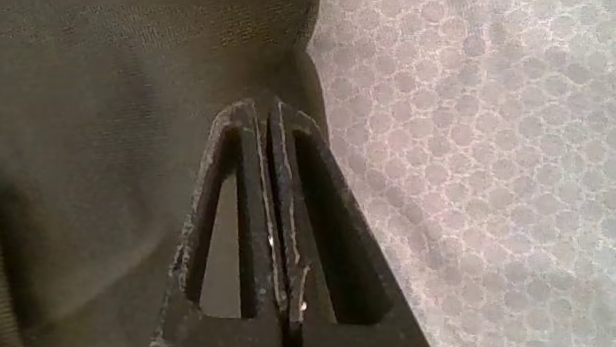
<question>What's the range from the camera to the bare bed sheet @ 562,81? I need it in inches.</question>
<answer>About 8.0 in.</answer>
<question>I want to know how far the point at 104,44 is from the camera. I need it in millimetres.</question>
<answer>About 147 mm.</answer>
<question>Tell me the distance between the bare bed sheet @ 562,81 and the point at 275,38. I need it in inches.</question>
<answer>About 3.8 in.</answer>
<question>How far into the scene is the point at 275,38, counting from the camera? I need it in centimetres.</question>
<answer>About 15.6 cm.</answer>
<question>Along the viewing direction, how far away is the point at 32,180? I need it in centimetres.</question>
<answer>About 17.0 cm.</answer>
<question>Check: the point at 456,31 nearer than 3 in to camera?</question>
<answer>No.</answer>
